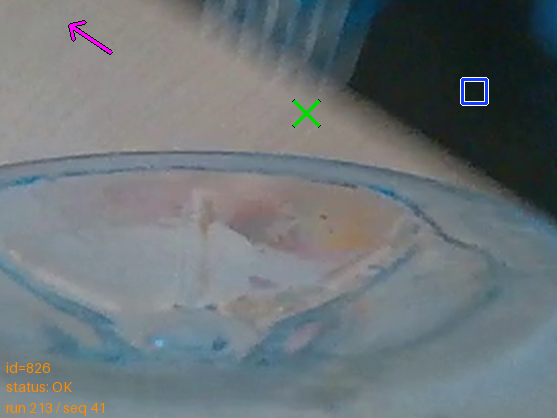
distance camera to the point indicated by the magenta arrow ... 63.1 centimetres.
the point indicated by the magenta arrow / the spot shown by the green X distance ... 20.2 centimetres.
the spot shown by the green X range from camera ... 61.1 centimetres.
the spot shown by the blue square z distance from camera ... 54.9 centimetres.
